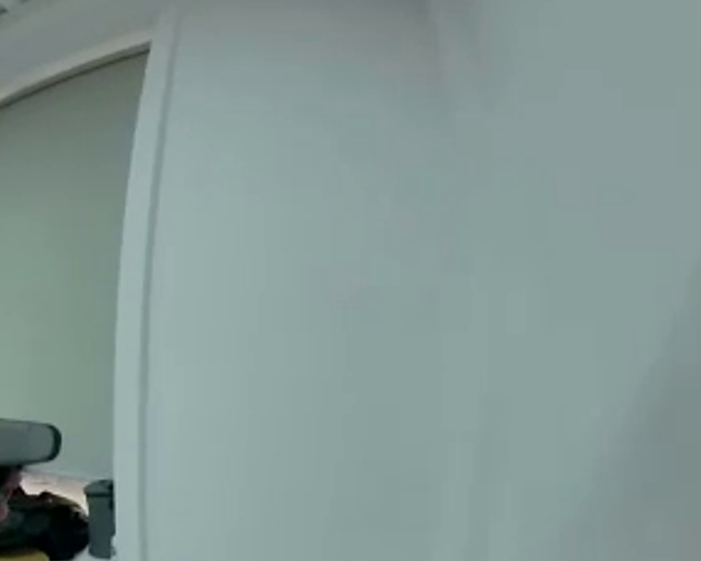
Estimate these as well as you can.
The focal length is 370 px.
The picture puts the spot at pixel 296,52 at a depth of 52 inches.
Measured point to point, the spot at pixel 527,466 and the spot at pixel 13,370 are 71 inches apart.
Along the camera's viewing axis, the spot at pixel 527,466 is 27 inches out.
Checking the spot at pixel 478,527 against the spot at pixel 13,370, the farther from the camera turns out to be the spot at pixel 13,370.
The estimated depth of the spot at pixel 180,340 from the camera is 39 inches.
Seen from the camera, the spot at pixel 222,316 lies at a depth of 40 inches.
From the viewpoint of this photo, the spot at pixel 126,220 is 43 inches away.
